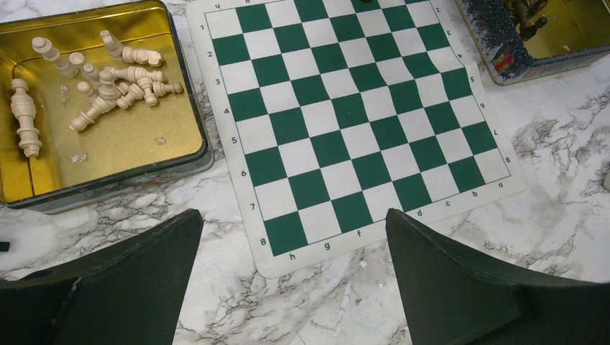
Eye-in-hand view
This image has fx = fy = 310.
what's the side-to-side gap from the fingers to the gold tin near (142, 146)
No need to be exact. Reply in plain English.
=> Maybe 16cm left.
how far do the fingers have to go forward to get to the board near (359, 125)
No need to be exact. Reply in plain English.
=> 20cm from the fingertips.
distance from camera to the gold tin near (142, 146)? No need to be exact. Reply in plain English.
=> I'd estimate 32cm.
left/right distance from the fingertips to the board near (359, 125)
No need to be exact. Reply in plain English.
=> Just about 7cm right.
